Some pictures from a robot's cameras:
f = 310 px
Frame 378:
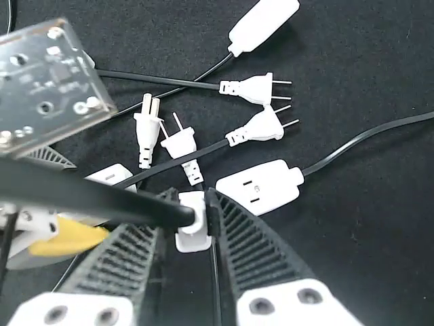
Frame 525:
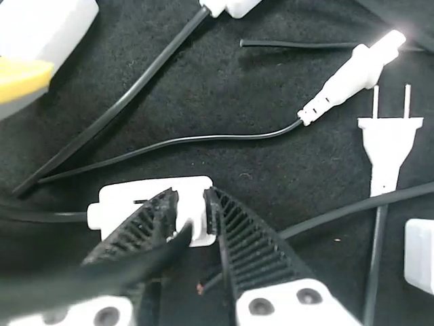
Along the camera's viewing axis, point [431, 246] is 12.6 cm out.
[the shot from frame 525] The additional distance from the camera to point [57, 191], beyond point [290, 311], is 7.8 cm.
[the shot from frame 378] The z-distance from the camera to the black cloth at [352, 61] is 23.5 cm.
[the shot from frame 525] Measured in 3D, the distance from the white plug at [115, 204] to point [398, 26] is 15.9 cm.
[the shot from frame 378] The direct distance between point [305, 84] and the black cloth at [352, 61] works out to 4.0 cm.
